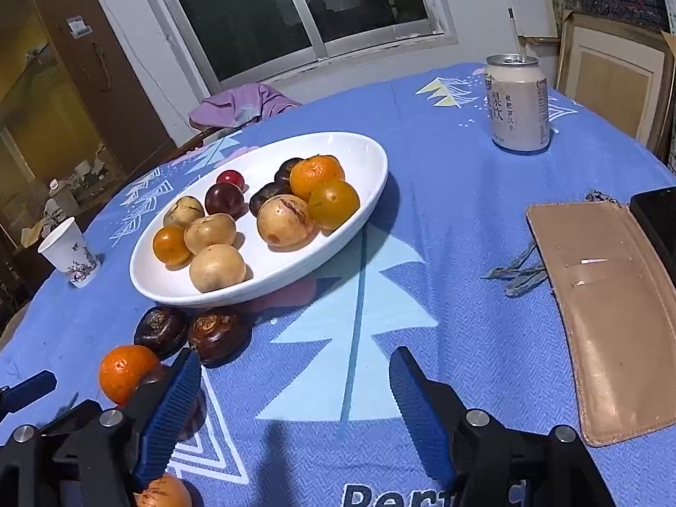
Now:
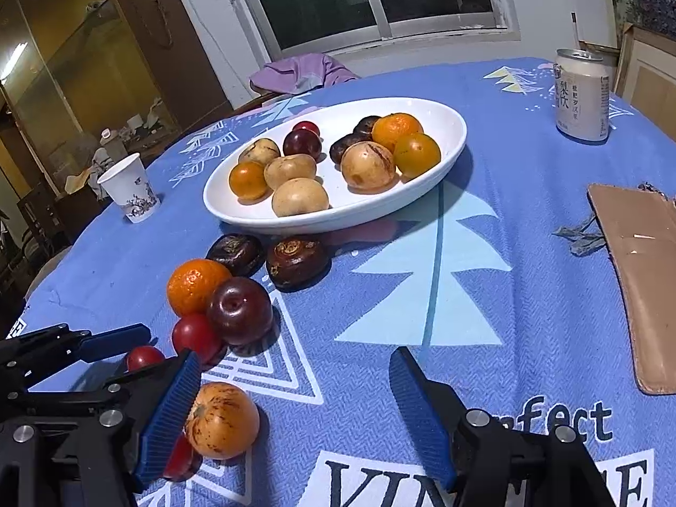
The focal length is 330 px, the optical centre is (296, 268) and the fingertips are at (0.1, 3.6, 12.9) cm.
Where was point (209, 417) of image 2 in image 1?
[145, 501]
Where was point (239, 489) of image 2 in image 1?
out of view
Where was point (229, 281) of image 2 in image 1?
[153, 369]
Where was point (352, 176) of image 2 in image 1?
[268, 236]
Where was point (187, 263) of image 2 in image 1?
[114, 351]
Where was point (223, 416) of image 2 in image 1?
[154, 504]
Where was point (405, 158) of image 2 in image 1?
[320, 211]
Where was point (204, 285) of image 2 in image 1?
[130, 377]
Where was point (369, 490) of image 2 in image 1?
out of view
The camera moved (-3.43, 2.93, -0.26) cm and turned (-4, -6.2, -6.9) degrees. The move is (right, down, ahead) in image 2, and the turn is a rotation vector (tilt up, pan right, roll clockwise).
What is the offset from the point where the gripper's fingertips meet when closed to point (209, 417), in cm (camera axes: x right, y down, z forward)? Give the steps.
In image 1: (145, 501)
Lens distortion: too large to triangulate
Estimated depth ~ 13.2 cm
Right of the camera ~ -3.8 cm
Down from the camera ~ 6.6 cm
From the fingertips = (right, down, depth) - fingertips = (-3.8, 6.6, 13.2) - (0.1, 3.6, 12.9) = (-3.9, 3.0, 0.3) cm
Between the fingers? no
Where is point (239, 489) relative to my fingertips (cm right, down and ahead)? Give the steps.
In image 1: out of view, so can't triangulate
Estimated depth ~ 12.9 cm
Right of the camera ~ -2.7 cm
Down from the camera ~ 10.5 cm
From the fingertips = (right, down, depth) - fingertips = (-2.7, 10.5, 12.9) - (0.1, 3.6, 12.9) = (-2.8, 6.9, 0.0) cm
Between the fingers? no
